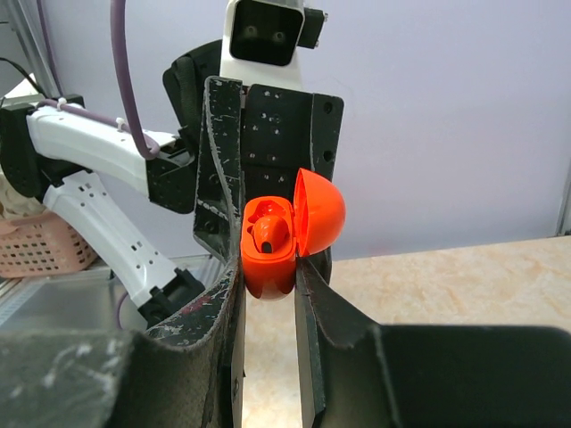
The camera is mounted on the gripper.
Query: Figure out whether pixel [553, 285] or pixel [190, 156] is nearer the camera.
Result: Pixel [190, 156].
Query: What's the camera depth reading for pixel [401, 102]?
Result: Roughly 66.9 cm.
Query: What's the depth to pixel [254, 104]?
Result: Roughly 21.7 cm.
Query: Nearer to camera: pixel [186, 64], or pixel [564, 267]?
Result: Pixel [186, 64].
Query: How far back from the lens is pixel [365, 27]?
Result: Roughly 61.3 cm.
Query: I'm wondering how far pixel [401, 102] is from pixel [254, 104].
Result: Roughly 53.6 cm.
